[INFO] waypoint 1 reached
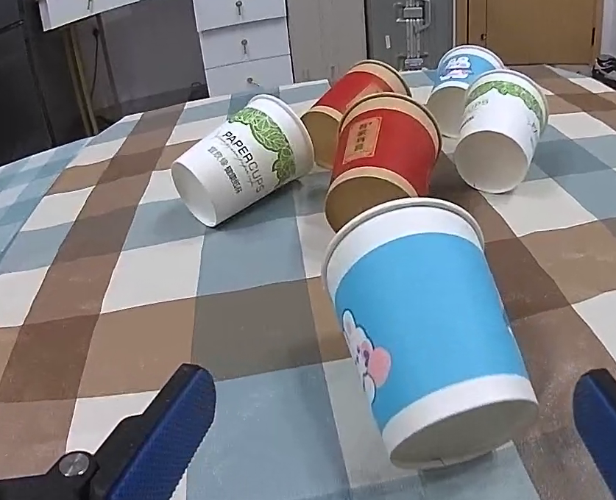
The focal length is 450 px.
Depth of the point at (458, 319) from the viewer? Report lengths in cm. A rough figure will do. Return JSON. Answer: {"result_cm": 15}
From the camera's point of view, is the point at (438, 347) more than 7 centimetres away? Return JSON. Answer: {"result": true}
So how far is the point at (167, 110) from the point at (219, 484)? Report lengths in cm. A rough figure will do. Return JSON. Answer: {"result_cm": 58}
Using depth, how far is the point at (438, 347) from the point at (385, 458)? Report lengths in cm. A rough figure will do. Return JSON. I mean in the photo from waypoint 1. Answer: {"result_cm": 6}
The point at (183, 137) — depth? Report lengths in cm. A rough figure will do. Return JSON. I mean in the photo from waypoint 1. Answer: {"result_cm": 52}
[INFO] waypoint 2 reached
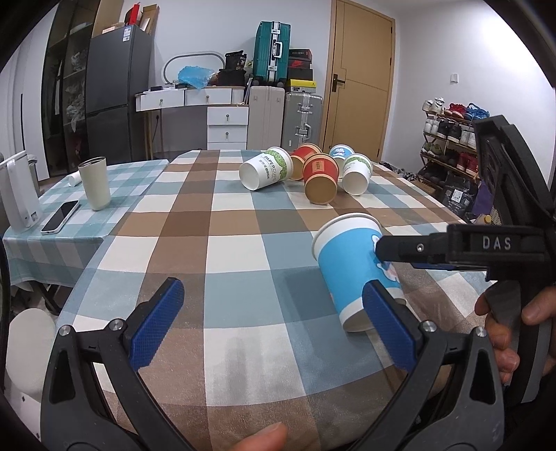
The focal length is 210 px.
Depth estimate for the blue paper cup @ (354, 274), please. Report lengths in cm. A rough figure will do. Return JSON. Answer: {"result_cm": 16}
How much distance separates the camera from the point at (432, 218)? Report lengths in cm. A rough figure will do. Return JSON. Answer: {"result_cm": 40}
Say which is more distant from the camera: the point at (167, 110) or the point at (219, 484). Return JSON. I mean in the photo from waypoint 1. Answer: {"result": "point at (167, 110)"}
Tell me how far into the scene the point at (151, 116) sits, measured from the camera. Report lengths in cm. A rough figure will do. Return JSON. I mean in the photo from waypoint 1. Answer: {"result_cm": 63}
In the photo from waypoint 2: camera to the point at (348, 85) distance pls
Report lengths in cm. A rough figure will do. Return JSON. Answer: {"result_cm": 220}
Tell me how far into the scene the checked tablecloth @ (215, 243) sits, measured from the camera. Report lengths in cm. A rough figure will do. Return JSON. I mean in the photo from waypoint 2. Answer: {"result_cm": 27}
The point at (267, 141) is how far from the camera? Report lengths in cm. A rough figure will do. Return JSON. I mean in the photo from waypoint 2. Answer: {"result_cm": 183}
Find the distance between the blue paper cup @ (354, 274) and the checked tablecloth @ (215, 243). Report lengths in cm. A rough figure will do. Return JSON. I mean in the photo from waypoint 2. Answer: {"result_cm": 18}
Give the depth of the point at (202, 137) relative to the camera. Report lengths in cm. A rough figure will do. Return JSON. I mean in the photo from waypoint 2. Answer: {"result_cm": 220}
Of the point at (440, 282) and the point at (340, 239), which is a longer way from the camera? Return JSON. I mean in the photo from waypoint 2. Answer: {"result": "point at (440, 282)"}
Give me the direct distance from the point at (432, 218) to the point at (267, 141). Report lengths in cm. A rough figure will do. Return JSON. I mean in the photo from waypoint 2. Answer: {"result_cm": 165}
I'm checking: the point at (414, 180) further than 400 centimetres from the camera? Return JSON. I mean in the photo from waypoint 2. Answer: {"result": false}
